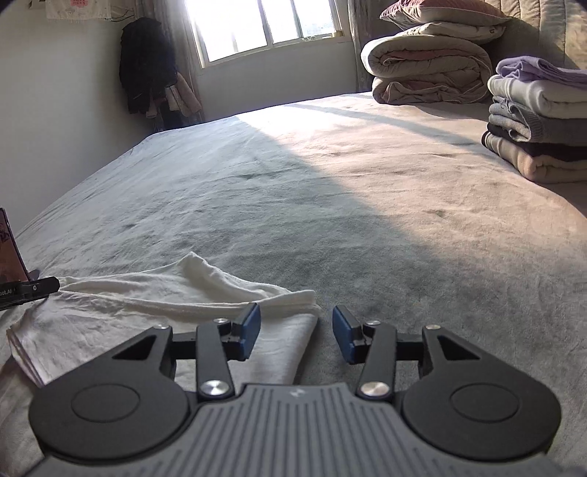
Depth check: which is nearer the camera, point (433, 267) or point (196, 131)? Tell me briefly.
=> Point (433, 267), by the look of it.
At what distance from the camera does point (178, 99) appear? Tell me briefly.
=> I'd estimate 7.1 feet.
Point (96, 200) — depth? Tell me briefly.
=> Roughly 2.1 feet.
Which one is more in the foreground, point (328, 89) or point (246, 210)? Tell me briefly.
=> Point (246, 210), it seems.
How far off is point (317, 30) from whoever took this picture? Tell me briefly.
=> Its depth is about 6.6 feet.
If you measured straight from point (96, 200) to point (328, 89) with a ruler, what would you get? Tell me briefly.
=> Somewhere around 7.3 feet.
